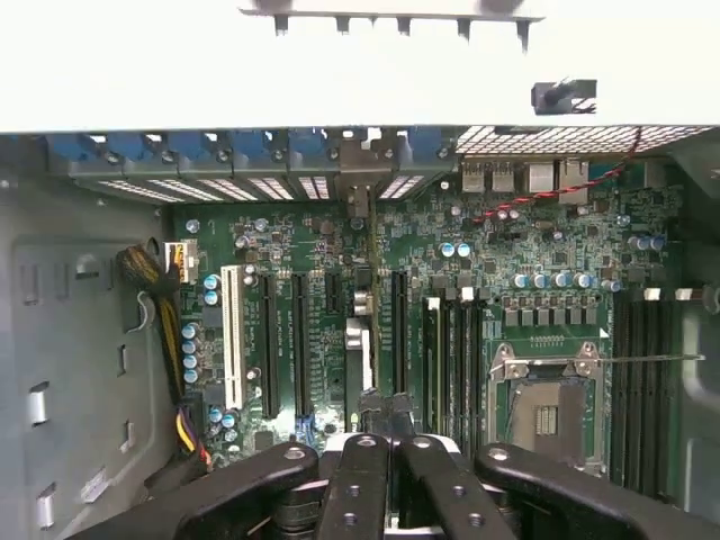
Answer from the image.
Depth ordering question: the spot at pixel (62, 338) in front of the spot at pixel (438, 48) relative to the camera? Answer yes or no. No
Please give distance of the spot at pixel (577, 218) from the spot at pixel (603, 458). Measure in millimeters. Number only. 158
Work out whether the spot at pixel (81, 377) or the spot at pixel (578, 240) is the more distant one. spot at pixel (578, 240)
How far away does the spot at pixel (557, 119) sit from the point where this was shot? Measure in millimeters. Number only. 127
